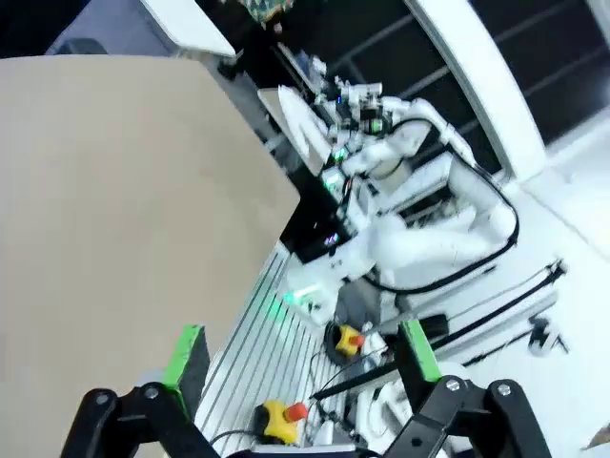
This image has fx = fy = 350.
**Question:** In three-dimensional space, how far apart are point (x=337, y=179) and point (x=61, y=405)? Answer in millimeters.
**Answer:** 1966 mm

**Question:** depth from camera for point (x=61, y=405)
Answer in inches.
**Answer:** 10.0 in

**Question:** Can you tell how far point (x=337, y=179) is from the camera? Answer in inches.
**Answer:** 82.7 in

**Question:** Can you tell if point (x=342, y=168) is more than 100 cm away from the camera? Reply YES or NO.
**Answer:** YES

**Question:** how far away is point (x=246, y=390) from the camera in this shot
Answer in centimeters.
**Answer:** 69.9 cm

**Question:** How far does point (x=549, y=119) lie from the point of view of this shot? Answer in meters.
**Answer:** 3.492 m

